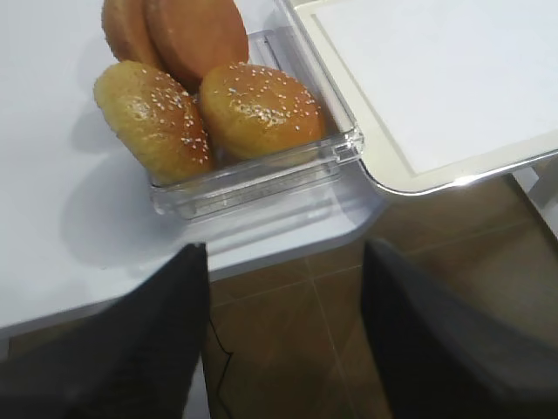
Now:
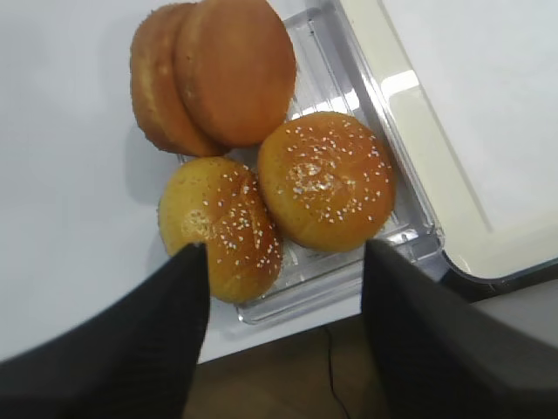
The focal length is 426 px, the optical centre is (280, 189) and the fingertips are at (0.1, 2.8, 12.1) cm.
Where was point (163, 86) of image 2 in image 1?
out of view
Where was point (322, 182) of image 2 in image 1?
[255, 88]
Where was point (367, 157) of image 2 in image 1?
[300, 93]
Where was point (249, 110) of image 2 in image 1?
[202, 50]
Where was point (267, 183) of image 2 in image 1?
[206, 91]
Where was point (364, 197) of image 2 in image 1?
[293, 109]
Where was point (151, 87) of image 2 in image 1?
out of view
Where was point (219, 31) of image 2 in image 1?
out of view
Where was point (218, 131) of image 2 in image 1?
[169, 44]
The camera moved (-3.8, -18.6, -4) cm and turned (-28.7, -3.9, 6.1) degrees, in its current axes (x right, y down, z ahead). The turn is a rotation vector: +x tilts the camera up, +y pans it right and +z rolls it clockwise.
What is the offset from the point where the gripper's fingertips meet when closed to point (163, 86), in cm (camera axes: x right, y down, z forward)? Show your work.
Match in image 1: out of view, so can't triangulate
Depth by eye ~ 24.1 cm
Right of the camera = (x - centre x) * depth / focal length = (163 - 280) * 24.1 / 426 = -6.6 cm
Down from the camera = (y - centre y) * depth / focal length = (86 - 189) * 24.1 / 426 = -5.8 cm
Offset = (right, down, depth) - fingertips = (-6.6, -5.8, 24.1) - (0.1, 2.8, 12.1) = (-6.7, -8.6, 12.0) cm
Between the fingers? no
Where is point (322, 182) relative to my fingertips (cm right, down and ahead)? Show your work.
Match in image 1: (255, 88)
Lens distortion: small
Without the rotation = (255, 88) rotated by (28.7, 3.9, -6.1) degrees = (254, -191)
Parallax in y = -191 - 182 = -373 px
Pixels from centre = -191 - 189 = -380 px
Depth = (focal length * move down - pixels from centre * move ahead) / parallax = (426 * (-18.6) - (-380) * (-4)) / (-373) = (-7923.6 - 1520) / (-373) = -9443.6 / (-373) = 25.3 cm
Right of the camera = (x - centre x) * depth / focal length = (322 - 280) * 25.3 / 426 = 2.5 cm
Down from the camera = (y - centre y) * depth / focal length = (182 - 189) * 25.3 / 426 = -0.4 cm
Offset = (right, down, depth) - fingertips = (2.5, -0.4, 25.3) - (0.1, 2.8, 12.1) = (2.4, -3.2, 13.2) cm
Between the fingers? no
